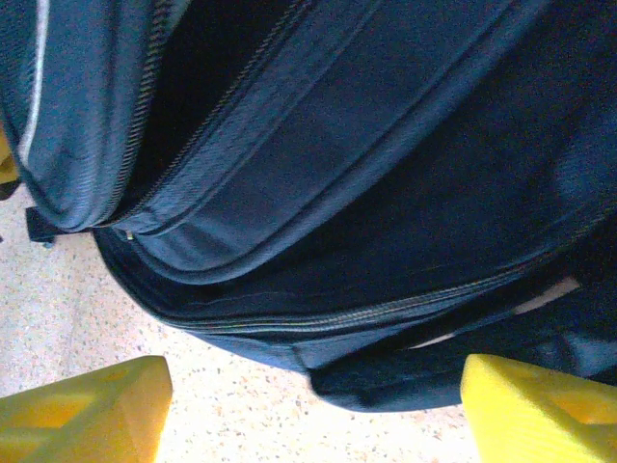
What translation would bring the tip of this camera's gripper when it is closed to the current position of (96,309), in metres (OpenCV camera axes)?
(-0.162, 0.021, 0.188)

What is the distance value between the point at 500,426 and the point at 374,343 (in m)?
0.047

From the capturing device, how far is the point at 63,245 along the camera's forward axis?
30.1cm

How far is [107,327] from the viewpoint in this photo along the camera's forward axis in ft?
0.903

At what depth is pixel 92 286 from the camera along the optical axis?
0.283m

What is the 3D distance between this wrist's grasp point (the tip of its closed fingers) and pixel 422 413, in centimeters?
9.6

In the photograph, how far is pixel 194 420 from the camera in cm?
23.4

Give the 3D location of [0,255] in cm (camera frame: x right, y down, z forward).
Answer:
(-29.5, 1.9, 35.6)

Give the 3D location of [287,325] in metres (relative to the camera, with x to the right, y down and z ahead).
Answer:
(-0.007, 0.028, 0.117)

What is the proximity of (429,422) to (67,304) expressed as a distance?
0.284 metres

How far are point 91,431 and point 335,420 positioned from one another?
0.472 feet

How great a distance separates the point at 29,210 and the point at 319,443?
304 mm

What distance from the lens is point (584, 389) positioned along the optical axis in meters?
0.070

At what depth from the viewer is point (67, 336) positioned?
303 millimetres

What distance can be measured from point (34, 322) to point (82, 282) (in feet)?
0.288

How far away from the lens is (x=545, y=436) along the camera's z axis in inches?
2.43

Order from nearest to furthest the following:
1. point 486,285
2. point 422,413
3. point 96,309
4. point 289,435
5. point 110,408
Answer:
point 110,408 → point 486,285 → point 422,413 → point 289,435 → point 96,309

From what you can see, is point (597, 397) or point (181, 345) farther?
point (181, 345)

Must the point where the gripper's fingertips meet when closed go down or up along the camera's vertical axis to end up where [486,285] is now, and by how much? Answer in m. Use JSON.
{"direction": "up", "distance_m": 0.021}

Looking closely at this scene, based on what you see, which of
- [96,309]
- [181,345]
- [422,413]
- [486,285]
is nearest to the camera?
[486,285]

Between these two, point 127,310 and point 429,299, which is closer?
point 429,299

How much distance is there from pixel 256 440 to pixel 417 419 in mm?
95

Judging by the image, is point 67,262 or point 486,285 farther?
point 67,262

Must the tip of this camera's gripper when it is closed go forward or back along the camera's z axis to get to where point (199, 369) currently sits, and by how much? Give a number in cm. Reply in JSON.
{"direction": "forward", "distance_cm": 13.7}

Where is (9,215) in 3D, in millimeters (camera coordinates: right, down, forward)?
(-279, -18, 346)

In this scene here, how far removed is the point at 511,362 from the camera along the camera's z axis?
8.3cm

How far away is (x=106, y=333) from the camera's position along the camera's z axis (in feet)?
0.906
